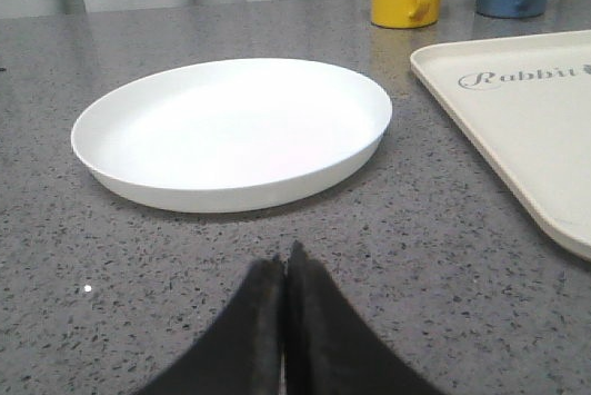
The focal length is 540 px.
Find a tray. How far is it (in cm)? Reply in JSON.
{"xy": [249, 132], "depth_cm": 34.5}
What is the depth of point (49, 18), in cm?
67.6
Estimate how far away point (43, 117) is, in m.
0.392
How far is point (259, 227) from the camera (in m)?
0.253
